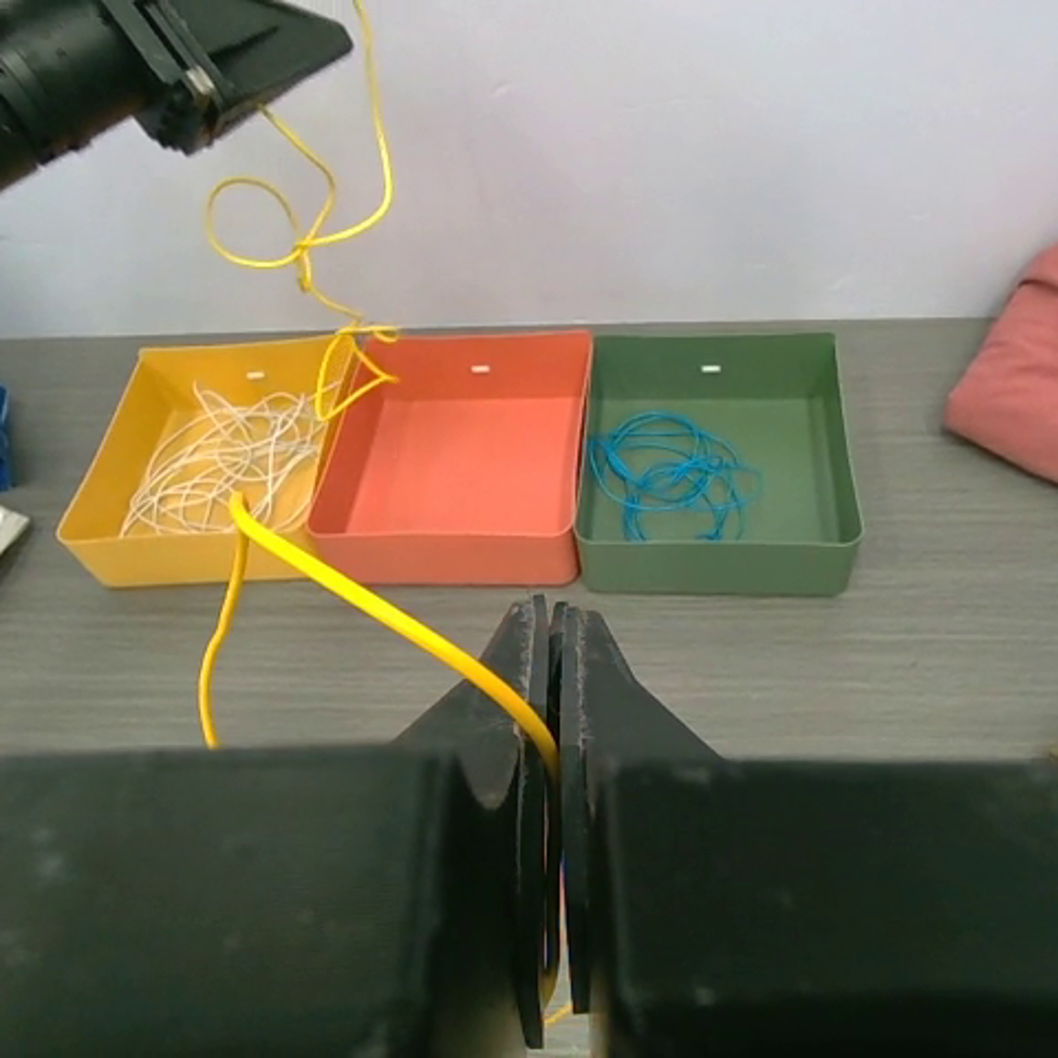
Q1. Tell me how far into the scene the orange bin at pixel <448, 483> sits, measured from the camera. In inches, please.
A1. Somewhere near 26.2 in.

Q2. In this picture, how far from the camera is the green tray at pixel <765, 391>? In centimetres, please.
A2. Around 68.7 cm.

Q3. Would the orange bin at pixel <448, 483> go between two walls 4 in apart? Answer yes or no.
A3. No

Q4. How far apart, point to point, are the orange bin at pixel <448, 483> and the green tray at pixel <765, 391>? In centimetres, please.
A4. It's about 26.1 cm.

